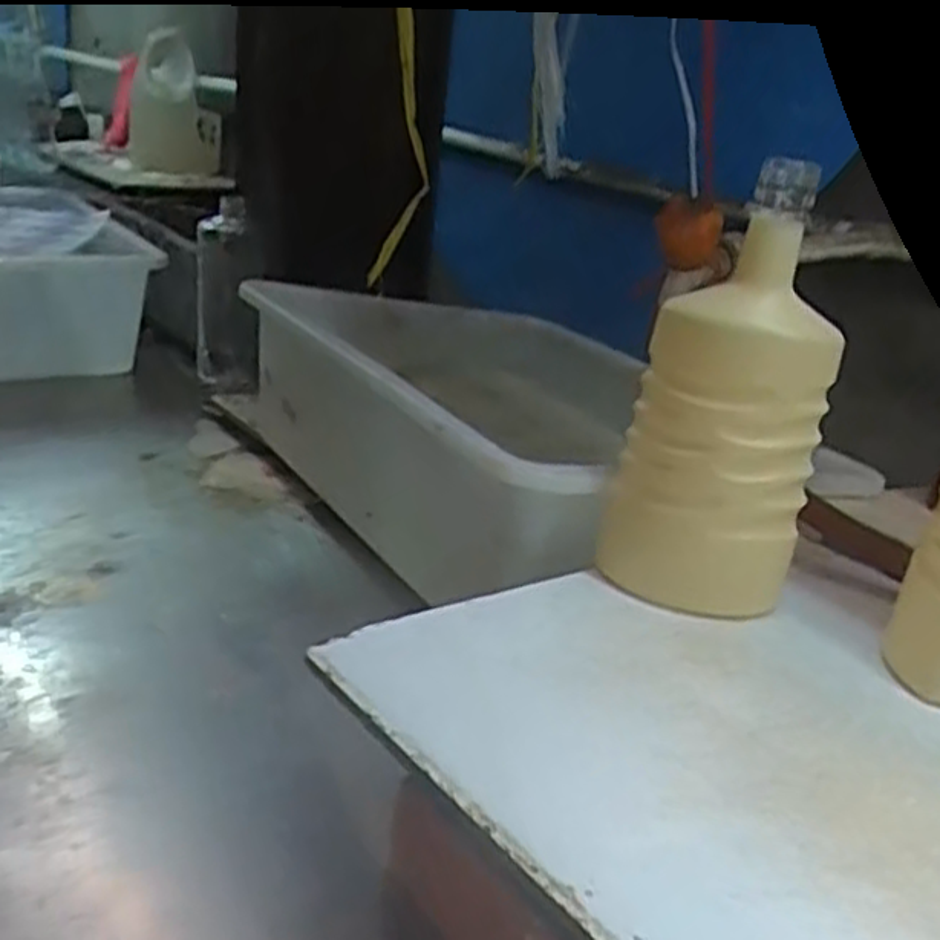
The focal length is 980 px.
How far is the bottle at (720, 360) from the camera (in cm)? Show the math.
Opposite edges: (796, 159), (682, 613)
Actual size ~ 26.8 cm
Size in the image = sqrt((796 - 682)**2 + (613 - 159)**2) = 468 px
Depth = focal length * actual size / size in the image = 980 * 26.8 / 468 = 56.1 cm
